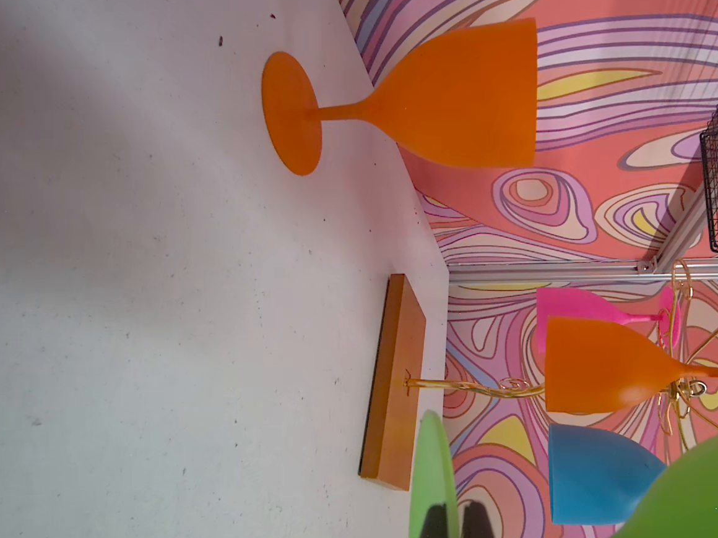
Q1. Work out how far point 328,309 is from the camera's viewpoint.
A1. Point 328,309 sits about 13.9 in away.

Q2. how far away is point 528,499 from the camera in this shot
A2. Depth: 27.9 in.

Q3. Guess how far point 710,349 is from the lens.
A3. Looks like 26.9 in.

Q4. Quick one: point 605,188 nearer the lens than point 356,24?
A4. no

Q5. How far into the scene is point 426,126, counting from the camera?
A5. Looks like 10.1 in.

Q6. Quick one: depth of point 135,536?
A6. Estimated at 7.4 in.

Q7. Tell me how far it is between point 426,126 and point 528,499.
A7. It comes to 28.3 in.

